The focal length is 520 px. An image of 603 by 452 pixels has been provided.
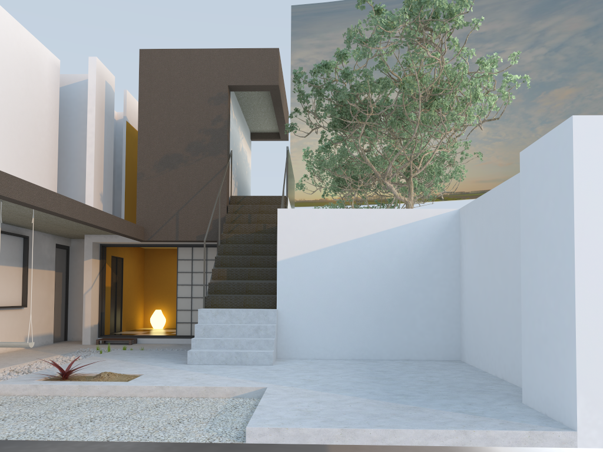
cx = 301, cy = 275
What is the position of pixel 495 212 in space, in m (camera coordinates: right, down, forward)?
(2.31, -0.75, 6.19)

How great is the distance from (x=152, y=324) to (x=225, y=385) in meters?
8.26

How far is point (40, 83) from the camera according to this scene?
992 cm

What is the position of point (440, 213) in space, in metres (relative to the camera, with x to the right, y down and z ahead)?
(2.07, -0.92, 7.75)

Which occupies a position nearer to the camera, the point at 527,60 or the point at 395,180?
the point at 395,180

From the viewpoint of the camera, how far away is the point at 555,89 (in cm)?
1896

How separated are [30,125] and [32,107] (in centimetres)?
37

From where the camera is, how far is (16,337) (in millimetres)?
9186

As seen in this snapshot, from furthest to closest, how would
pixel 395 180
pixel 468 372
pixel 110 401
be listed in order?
pixel 395 180 > pixel 468 372 > pixel 110 401

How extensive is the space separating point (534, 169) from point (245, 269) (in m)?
5.09

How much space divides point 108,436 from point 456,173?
43.8 ft

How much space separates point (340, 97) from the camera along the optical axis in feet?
28.8

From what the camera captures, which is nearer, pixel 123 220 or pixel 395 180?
pixel 123 220

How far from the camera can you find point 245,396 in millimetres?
5334

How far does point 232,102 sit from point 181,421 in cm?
789

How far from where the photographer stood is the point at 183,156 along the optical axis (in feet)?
33.0

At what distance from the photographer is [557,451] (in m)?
5.70

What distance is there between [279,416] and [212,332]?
11.7 ft

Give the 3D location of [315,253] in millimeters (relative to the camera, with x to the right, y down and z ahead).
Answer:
(207, -325, 7775)

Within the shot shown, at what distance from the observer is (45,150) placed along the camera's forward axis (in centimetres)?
1013

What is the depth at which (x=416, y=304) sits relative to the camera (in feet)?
25.3

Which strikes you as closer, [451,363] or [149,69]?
[451,363]

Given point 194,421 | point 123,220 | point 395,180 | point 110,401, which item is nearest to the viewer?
point 194,421
